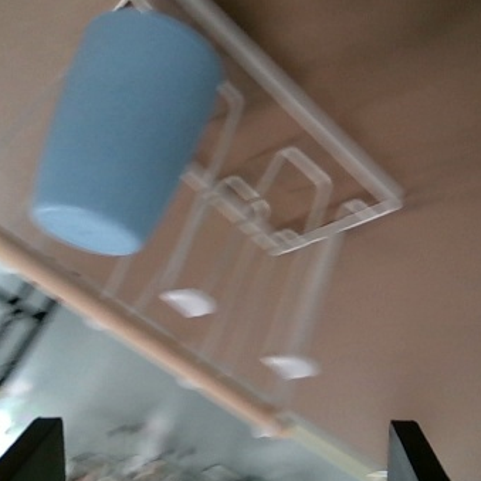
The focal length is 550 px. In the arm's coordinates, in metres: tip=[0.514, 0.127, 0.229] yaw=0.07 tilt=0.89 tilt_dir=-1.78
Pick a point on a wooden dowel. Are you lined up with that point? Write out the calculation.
Wooden dowel: at (90, 298)
Spot straight below the gripper: (377, 13)
Error right in the picture ≈ -0.106 m
Error up in the picture ≈ -0.086 m
Picture right, in the arm's axes = (cos(yaw), sin(yaw)) = (cos(0.07), sin(0.07)) = (0.998, 0.070)
Picture up, in the arm's axes = (-sin(yaw), cos(yaw)) = (-0.070, 0.998)
Move = error right × picture right + error up × picture up = -0.106 × (0.998, 0.070) + (-0.086) × (-0.070, 0.998) = (-0.100, -0.093) m
Goal = tip + move = (0.514, 0.127) + (-0.100, -0.093) = (0.414, 0.034) m
Distance to move = √((-0.100)² + (-0.093)²) = 0.137 m
Lined up (within 0.02 m)? 0.137 ≥ 0.02, so no
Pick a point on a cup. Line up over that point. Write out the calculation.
Cup: at (125, 129)
Spot straight below the gripper: (377, 13)
Error right in the picture ≈ -0.089 m
Error up in the picture ≈ -0.003 m
Picture right, in the arm's axes = (cos(yaw), sin(yaw)) = (cos(0.07), sin(0.07)) = (0.998, 0.070)
Picture up, in the arm's axes = (-sin(yaw), cos(yaw)) = (-0.070, 0.998)
Move = error right × picture right + error up × picture up = -0.089 × (0.998, 0.070) + (-0.003) × (-0.070, 0.998) = (-0.089, -0.009) m
Goal = tip + move = (0.514, 0.127) + (-0.089, -0.009) = (0.425, 0.118) m
Distance to move = √((-0.089)² + (-0.009)²) = 0.089 m
Lined up to begin with (within 0.02 m)? 0.089 ≥ 0.02, so no
